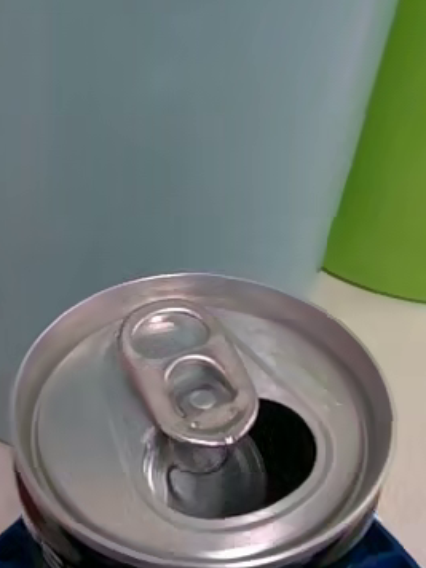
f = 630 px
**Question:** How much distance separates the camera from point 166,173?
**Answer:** Looks like 136 mm.

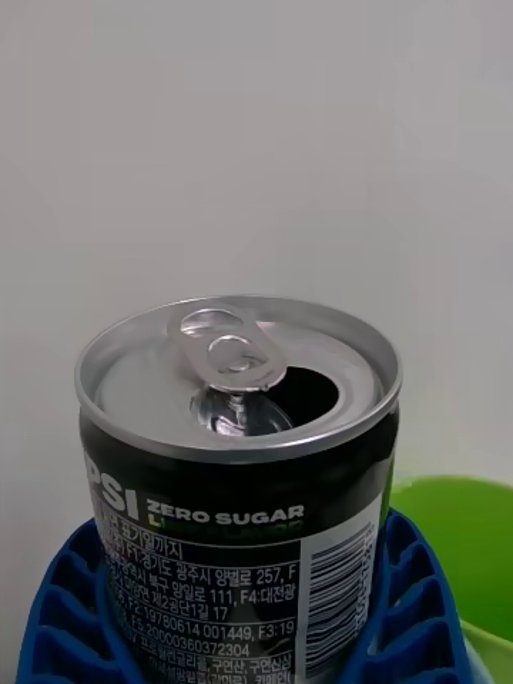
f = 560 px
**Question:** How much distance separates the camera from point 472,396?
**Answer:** Looks like 481 mm.

